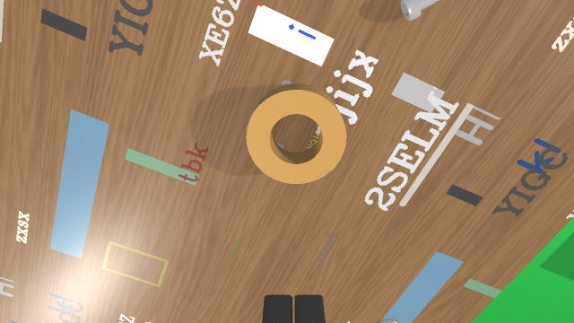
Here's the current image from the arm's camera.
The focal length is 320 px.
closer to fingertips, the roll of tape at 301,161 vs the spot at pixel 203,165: The roll of tape at 301,161
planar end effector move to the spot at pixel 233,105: Left by 3.7 centimeters and up by 2.8 centimeters
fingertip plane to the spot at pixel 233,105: 12.6 centimeters
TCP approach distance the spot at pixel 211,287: 11.9 centimeters
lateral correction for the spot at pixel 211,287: Left by 6.7 centimeters
